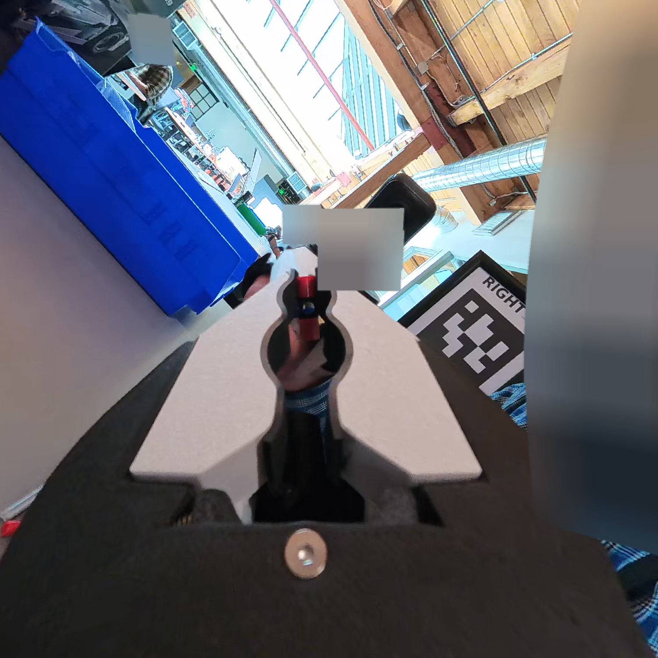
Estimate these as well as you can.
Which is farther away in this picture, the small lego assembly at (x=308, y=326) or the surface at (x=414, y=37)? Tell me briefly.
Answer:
The surface at (x=414, y=37), by depth.
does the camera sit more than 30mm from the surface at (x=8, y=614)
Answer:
Yes.
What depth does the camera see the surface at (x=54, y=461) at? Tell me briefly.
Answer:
About 161mm from the camera.
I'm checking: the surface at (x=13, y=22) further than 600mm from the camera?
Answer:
No.
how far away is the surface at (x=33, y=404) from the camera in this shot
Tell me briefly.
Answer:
Looks like 170mm.
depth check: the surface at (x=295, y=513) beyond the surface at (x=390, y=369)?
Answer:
Yes.
